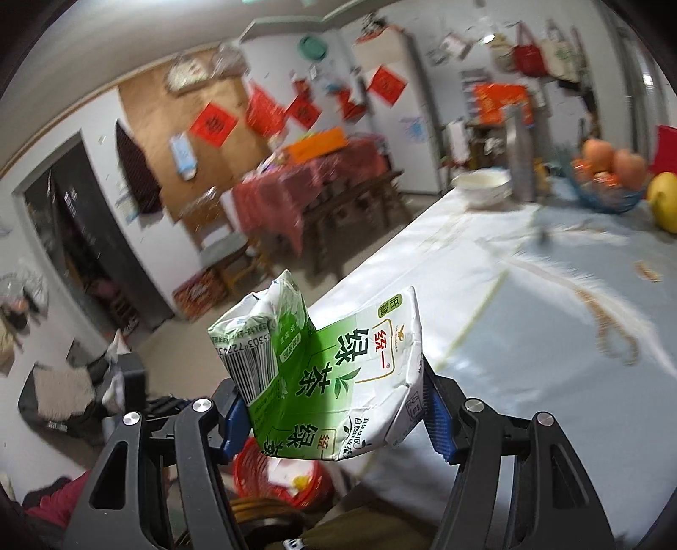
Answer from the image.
What is the depth value of the crushed green-and-white tea carton @ (330, 372)? [m] A rough figure will do. Write none for anything that's not in the picture. approx. 0.1 m
Next: the pale cloth @ (529, 339) or the spot at pixel (303, 113), which is closer to the camera? Write none for anything that's not in the picture. the pale cloth @ (529, 339)
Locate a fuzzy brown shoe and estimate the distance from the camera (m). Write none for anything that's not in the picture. none
